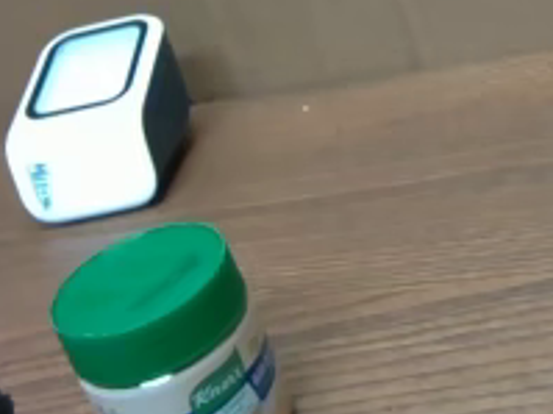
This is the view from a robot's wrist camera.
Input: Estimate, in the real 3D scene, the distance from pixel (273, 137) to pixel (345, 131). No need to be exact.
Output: 56 mm.
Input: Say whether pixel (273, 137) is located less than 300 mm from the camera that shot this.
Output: No.
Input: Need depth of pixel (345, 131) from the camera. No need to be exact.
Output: 590 mm.
